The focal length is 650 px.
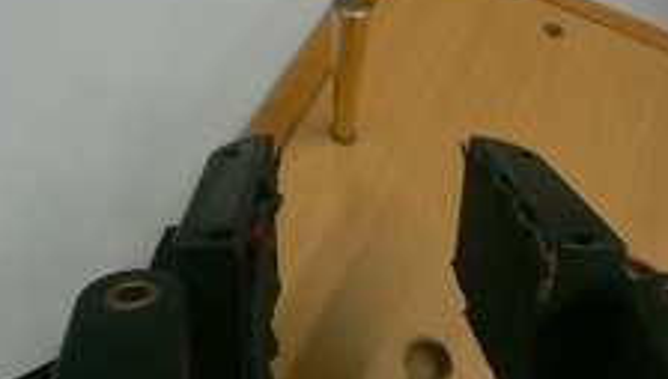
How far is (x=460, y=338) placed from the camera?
0.138 metres

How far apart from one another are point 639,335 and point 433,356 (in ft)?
0.234

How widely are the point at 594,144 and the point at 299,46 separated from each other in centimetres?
9.1

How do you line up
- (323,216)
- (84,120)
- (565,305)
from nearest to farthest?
(565,305) → (323,216) → (84,120)

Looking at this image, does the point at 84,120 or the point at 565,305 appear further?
the point at 84,120

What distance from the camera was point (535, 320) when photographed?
7.6cm

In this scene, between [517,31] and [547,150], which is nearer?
[547,150]

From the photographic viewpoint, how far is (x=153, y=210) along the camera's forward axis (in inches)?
6.54

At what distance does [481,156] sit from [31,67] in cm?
14.4

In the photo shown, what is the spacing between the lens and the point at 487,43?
0.604 feet

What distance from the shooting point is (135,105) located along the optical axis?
0.182m

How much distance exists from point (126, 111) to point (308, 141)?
58mm

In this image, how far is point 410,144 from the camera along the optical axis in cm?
16.2

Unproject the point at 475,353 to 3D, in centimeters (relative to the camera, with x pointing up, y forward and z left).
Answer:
(-3.4, 13.7, -2.9)

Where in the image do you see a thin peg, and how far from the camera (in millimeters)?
[350, 67], 140 millimeters

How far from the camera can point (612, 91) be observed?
0.181 meters

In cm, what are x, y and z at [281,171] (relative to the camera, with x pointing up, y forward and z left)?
(0.4, 15.3, 1.3)

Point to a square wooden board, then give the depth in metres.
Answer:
(588, 138), 0.171 metres

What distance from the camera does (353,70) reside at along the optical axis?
0.460 feet
